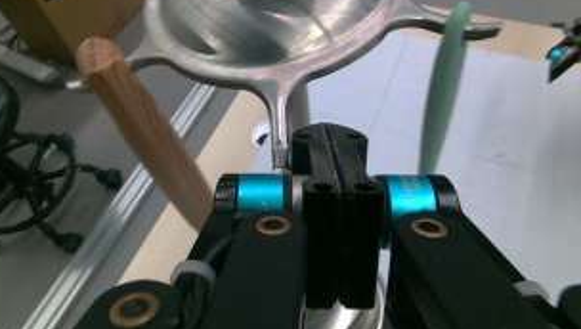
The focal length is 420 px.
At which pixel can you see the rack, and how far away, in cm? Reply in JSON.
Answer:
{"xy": [279, 14], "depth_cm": 11.8}

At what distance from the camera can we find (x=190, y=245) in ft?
1.692

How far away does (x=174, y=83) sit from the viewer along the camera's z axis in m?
1.531

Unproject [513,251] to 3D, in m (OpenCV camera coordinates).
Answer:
(0.245, 0.095, 0.465)

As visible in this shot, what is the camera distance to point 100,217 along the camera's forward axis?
4.159ft

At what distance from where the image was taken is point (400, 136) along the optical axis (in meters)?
0.557

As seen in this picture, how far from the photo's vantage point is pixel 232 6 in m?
0.122

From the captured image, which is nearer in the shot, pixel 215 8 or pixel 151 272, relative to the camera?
pixel 215 8

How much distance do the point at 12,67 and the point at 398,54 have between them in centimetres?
158.0

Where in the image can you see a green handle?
[442,92]

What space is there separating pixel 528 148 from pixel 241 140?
14.88 inches

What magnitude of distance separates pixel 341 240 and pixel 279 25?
0.064 metres

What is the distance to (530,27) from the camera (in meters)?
0.660

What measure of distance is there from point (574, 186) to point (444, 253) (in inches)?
20.95

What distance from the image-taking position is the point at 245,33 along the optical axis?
0.118 meters

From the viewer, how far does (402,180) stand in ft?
0.305

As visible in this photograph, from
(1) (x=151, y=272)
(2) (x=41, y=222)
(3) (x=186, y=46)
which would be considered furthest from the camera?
(2) (x=41, y=222)

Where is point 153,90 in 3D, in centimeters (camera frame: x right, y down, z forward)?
(-51.0, -27.5, 152.3)

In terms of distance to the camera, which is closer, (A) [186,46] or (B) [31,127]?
(A) [186,46]
